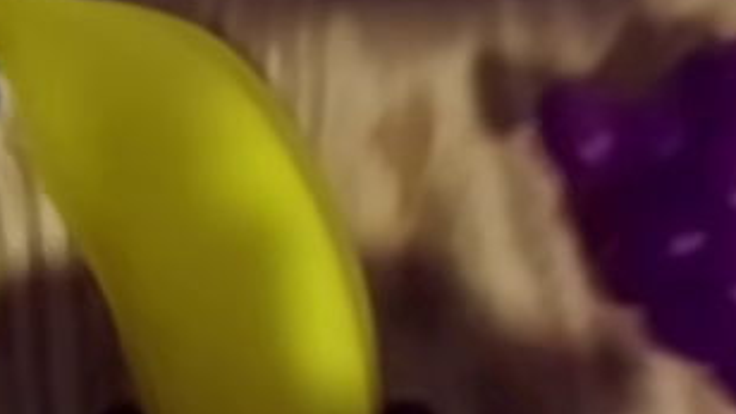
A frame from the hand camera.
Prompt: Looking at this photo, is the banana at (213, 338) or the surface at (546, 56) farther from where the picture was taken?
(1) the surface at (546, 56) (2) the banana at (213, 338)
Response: 1

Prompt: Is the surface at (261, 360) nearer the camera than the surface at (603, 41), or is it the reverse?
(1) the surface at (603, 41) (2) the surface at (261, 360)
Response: 2

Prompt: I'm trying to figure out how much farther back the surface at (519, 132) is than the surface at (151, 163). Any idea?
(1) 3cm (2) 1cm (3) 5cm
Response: 3

